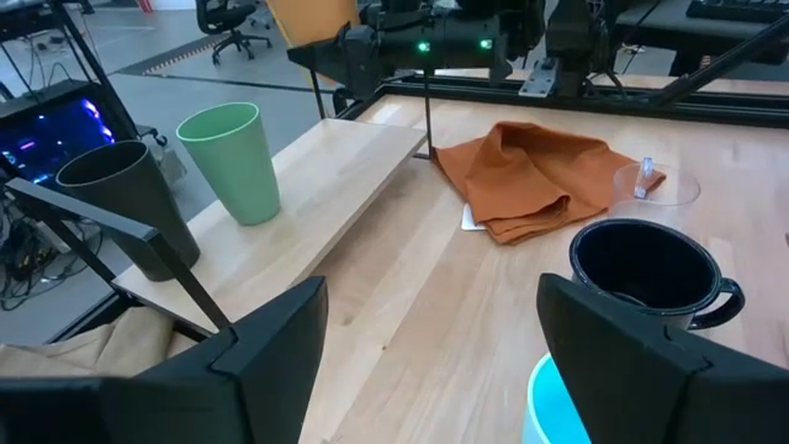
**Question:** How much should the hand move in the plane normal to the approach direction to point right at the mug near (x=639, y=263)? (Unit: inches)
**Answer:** Right: 8.1 inches; down: 3.8 inches

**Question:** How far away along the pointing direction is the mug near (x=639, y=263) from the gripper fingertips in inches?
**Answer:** About 8.9 inches

